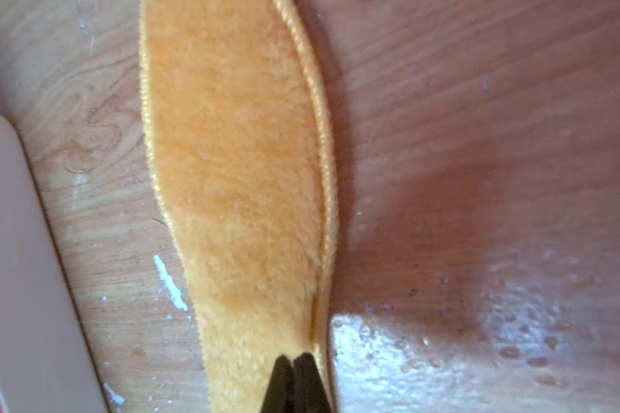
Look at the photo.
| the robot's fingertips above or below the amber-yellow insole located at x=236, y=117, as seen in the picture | Below. |
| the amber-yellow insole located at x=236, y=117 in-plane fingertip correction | Left: 2.1 cm, up: 6.4 cm. |
